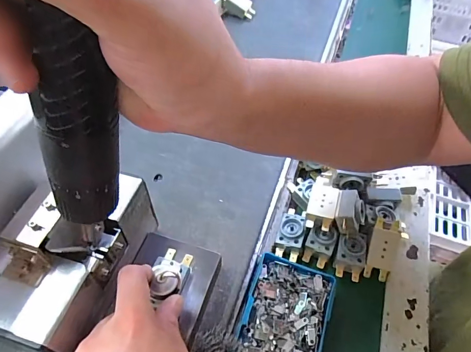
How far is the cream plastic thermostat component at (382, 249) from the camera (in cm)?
34.1
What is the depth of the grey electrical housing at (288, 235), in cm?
35.8
